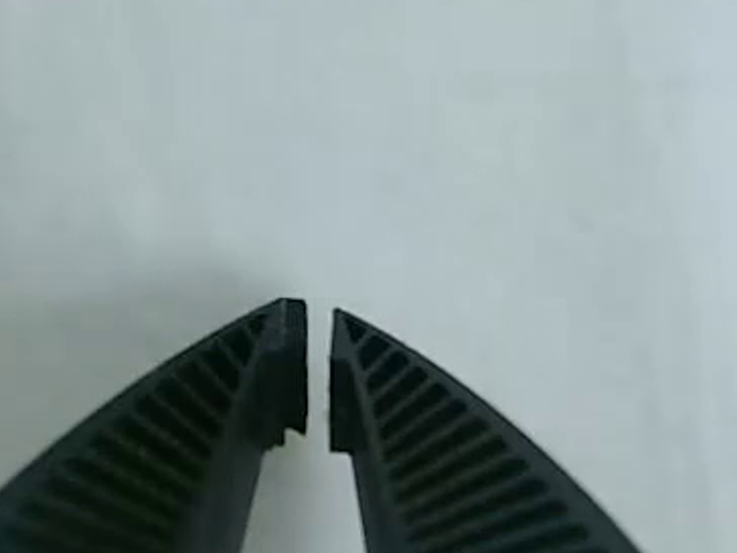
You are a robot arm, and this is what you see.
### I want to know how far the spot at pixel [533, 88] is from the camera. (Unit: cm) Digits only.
14.3

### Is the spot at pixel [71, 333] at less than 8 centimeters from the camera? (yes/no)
No

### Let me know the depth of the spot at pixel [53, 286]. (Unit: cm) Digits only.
14.0

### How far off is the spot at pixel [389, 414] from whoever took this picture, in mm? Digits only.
108

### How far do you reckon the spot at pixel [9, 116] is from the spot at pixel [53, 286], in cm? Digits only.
2.7

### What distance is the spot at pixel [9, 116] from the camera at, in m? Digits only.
0.140

